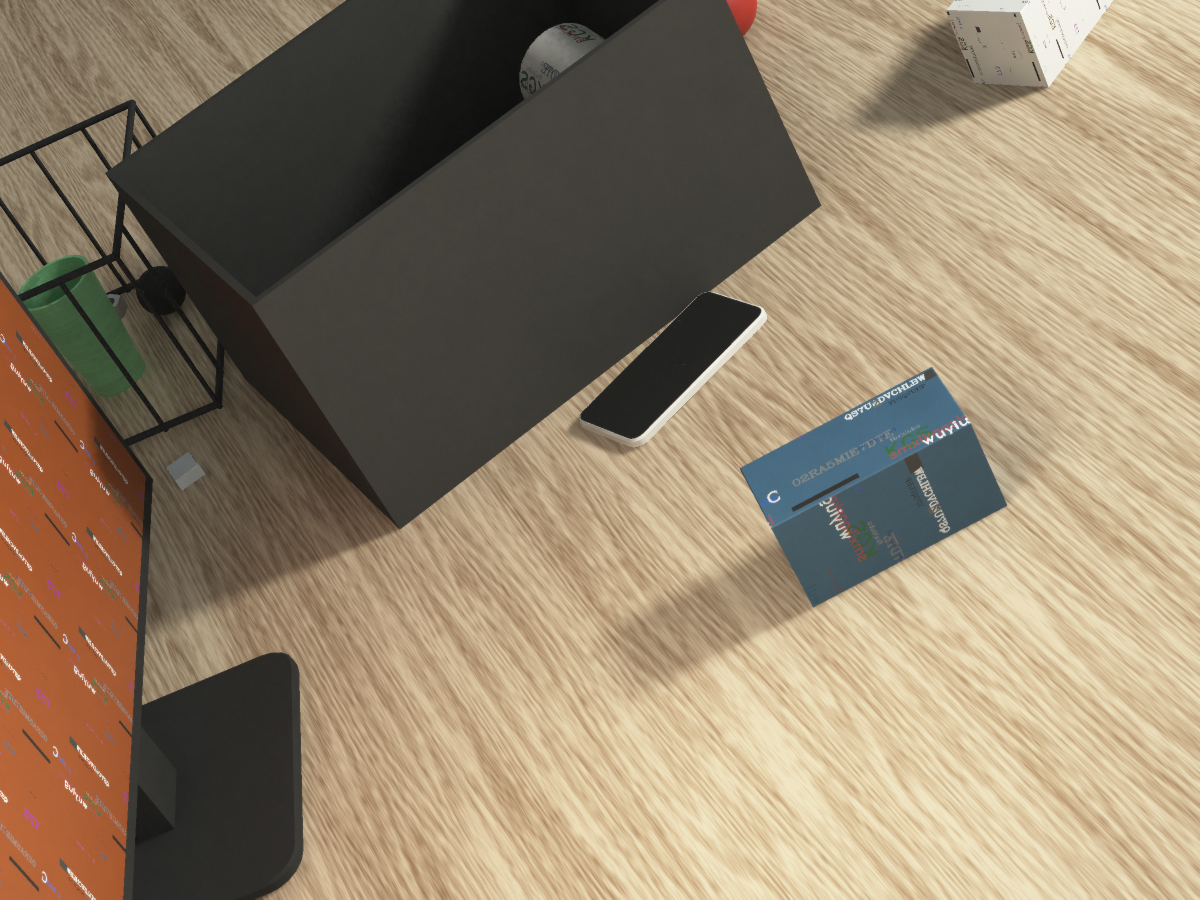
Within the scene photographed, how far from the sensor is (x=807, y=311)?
1.795 m

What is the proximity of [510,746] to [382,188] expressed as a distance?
605 millimetres

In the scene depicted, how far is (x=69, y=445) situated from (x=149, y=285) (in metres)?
0.442

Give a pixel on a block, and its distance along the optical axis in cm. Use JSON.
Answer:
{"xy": [185, 471], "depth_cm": 196.2}

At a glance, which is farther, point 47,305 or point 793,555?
point 47,305

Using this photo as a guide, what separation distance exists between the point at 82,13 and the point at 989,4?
1.228 m

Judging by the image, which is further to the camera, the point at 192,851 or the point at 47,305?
the point at 47,305

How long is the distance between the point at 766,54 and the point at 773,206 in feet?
0.844

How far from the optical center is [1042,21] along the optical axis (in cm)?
185.2

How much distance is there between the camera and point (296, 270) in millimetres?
1690

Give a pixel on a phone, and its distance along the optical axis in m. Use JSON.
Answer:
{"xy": [672, 368], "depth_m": 1.799}

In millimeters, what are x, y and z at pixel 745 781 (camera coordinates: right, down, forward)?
(86, 197, 1487)

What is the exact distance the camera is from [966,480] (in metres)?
1.544

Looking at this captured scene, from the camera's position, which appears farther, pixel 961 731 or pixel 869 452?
pixel 869 452

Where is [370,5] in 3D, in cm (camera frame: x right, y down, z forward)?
(-18.0, -34.8, 196.4)

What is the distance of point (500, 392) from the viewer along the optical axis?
1.806 metres

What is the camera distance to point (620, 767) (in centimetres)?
153.9

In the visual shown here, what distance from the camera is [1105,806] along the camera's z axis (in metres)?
1.362

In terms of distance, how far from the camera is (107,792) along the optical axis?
1554 millimetres
